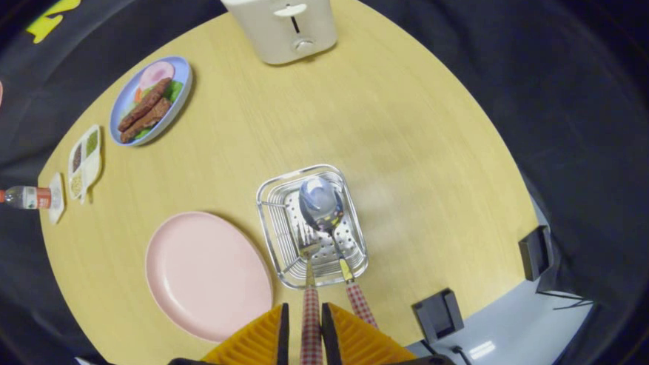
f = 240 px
[INFO] range the round-ish wooden table at (x=408, y=140) to the pink plate at (x=206, y=273): 33.2 cm
[INFO] range the point at (x=479, y=281) to the point at (x=381, y=208): 18.7 cm
[INFO] range the point at (x=362, y=360) to the point at (x=421, y=209): 23.4 cm
[INFO] range the point at (x=121, y=193) to the point at (x=237, y=323): 31.5 cm
[INFO] the pink plate at (x=206, y=273) distance from lens: 26.7 cm
[INFO] farthest of the point at (x=362, y=360) and the point at (x=121, y=193): The point at (x=121, y=193)
[INFO] the round-ish wooden table at (x=408, y=140) depth estimate: 29.2 cm
[INFO] the point at (x=381, y=208) camera depth: 27.7 cm
